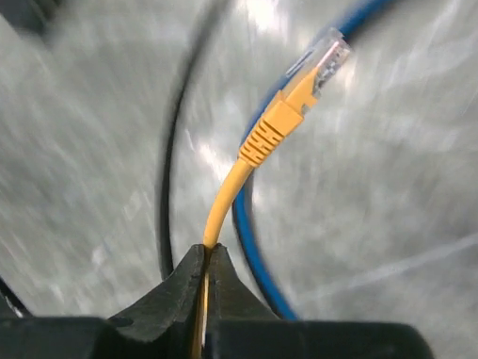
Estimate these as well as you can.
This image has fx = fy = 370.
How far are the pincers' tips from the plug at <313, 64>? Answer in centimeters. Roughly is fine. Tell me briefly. The plug at <313, 64> sits 8 cm from the gripper's fingertips.
